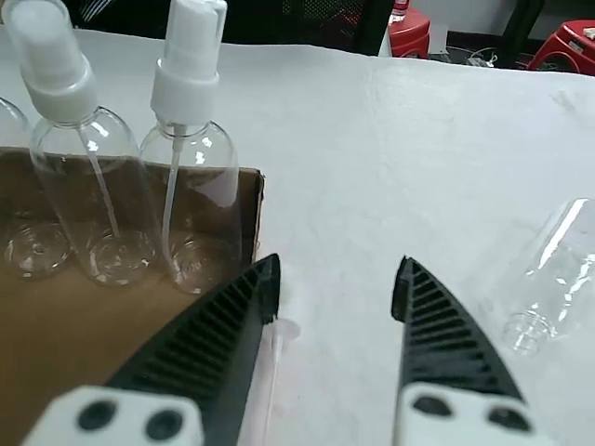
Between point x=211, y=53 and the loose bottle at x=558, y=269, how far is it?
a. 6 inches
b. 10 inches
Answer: b. 10 inches
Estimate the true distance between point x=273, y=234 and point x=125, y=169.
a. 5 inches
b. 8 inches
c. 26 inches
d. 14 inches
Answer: a. 5 inches
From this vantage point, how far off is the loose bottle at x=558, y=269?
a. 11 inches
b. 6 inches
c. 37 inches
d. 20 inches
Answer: a. 11 inches
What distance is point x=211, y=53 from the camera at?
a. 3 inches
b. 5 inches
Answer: b. 5 inches
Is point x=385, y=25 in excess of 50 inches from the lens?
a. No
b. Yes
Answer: a. No
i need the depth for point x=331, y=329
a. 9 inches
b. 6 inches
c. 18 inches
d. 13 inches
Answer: a. 9 inches
